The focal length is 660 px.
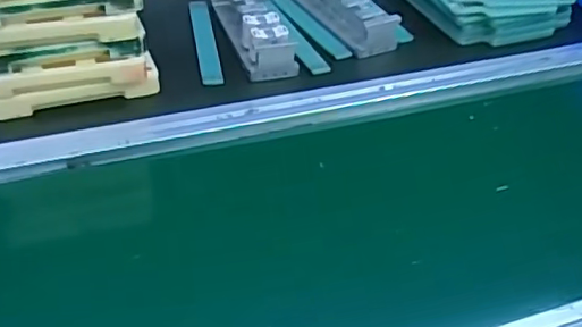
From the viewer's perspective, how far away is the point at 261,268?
117.0 centimetres

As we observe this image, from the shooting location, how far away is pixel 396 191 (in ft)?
3.80

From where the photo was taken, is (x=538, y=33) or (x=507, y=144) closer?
(x=538, y=33)

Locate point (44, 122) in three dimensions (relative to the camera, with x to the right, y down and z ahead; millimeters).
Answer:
(-269, -45, 705)

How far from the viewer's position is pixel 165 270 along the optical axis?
3.688ft

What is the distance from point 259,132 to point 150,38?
220 mm

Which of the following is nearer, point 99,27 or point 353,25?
point 99,27

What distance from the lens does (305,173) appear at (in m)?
1.16

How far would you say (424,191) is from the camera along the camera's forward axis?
1147mm

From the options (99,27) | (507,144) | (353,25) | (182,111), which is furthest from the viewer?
(507,144)

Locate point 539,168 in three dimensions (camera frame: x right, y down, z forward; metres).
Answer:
(0.433, 0.010, 1.172)

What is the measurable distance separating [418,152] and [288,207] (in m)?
0.24

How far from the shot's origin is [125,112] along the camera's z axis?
0.72m

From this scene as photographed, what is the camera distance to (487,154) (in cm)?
114.0

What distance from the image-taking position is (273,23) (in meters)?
0.79

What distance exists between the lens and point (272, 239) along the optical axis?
1167 mm

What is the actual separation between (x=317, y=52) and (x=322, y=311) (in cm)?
54.9

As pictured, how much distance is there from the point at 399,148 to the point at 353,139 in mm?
81

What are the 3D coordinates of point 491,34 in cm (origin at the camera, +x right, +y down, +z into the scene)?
(25.8, -16.6, 86.8)

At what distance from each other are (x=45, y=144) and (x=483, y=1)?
571mm

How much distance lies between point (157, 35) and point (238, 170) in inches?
13.98

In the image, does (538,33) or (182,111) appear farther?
(538,33)

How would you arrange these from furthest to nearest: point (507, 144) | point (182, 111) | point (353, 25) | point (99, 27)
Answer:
point (507, 144)
point (353, 25)
point (182, 111)
point (99, 27)
